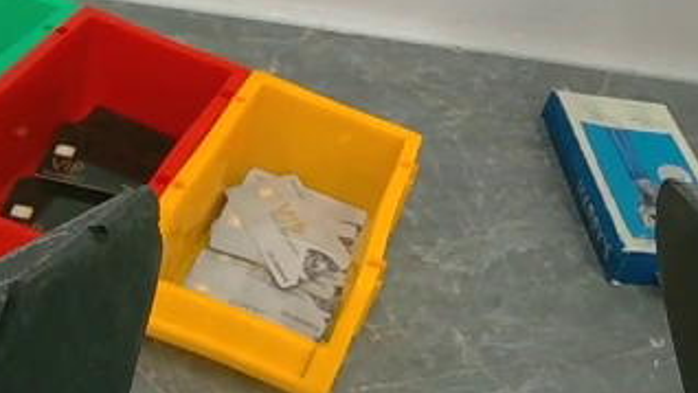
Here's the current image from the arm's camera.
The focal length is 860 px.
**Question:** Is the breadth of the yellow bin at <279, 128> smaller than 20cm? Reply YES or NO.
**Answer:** YES

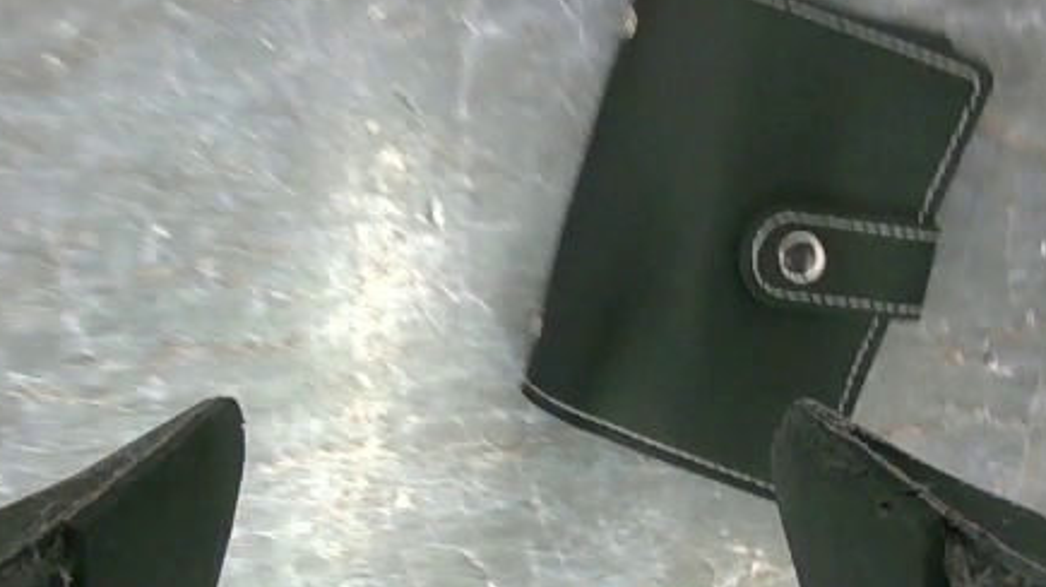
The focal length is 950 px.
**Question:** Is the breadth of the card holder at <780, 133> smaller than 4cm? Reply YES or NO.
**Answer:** NO

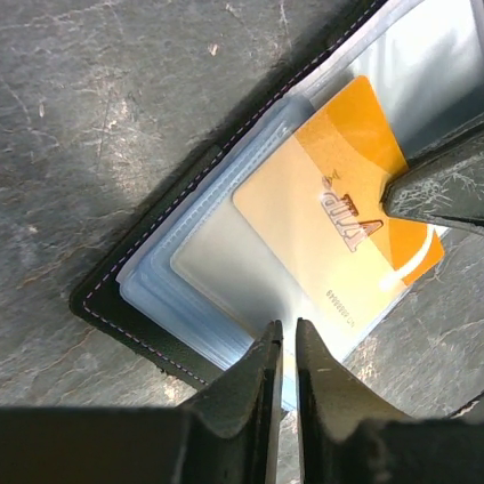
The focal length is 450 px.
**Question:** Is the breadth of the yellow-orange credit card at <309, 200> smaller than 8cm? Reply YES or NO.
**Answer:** YES

